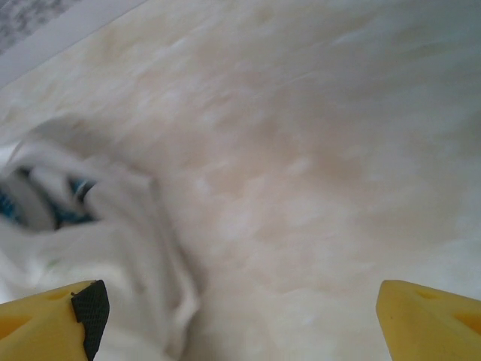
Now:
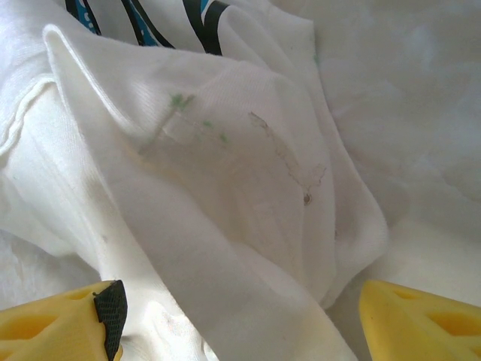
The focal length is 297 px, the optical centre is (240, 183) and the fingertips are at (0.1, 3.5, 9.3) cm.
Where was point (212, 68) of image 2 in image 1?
[72, 238]
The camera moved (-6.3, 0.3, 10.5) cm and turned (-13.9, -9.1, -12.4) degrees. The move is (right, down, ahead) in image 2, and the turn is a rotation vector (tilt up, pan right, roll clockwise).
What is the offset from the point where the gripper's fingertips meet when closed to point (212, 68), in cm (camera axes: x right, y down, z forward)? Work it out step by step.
Same point in image 1: (72, 238)
Lens distortion: small
Without the rotation = (72, 238) rotated by (13.9, 9.1, 12.4) degrees = (130, 135)
Shift in x = 130 - 212 = -82 px
Pixels from centre = 130 - 240 = -110 px
Depth = (focal length * move right - pixels from centre * move ahead) / shift = (297 * (-6.3) - (-110) * 10.5) / (-82) = (-1871.1 - (-1155)) / (-82) = -716.1 / (-82) = 8.7 cm
Right of the camera = (x - centre x) * depth / focal length = (212 - 240) * 8.7 / 297 = -0.8 cm
Down from the camera = (y - centre y) * depth / focal length = (68 - 183) * 8.7 / 297 = -3.4 cm
Offset = (right, down, depth) - fingertips = (-0.8, -3.4, 8.7) - (0.1, 3.5, 9.3) = (-0.9, -6.9, -0.6) cm
If I closed now, would that point be between the fingertips? no
